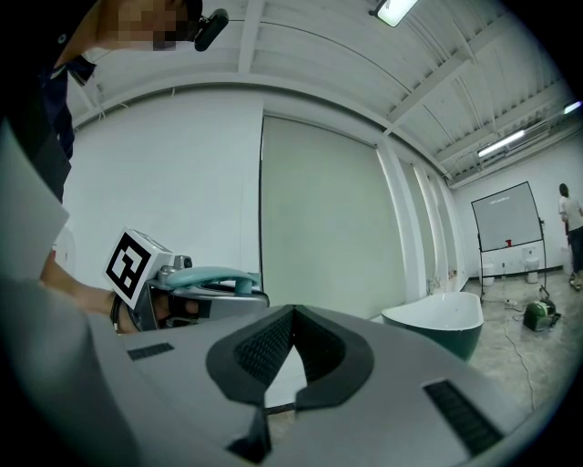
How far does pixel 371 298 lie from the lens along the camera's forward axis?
1.14 m

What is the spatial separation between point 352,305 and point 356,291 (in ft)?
0.41

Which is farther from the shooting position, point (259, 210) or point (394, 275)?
point (394, 275)

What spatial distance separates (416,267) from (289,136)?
1.99 metres

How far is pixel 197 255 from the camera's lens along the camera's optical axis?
646 mm

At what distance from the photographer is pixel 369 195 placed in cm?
138.0

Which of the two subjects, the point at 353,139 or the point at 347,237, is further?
the point at 353,139

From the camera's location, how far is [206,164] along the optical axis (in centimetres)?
75.1

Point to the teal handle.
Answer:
(211, 275)

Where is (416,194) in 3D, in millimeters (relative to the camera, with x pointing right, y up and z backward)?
(2059, 656, -1792)

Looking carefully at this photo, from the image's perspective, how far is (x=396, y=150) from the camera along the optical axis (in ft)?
5.74

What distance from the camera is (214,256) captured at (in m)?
0.67

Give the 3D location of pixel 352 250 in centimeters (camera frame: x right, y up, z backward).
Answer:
(53.4, -14.6, -116.8)

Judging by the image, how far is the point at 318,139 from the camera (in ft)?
4.35

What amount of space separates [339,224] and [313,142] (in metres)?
0.91

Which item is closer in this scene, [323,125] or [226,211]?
[226,211]

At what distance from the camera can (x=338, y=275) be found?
1079mm

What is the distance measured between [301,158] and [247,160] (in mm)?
577
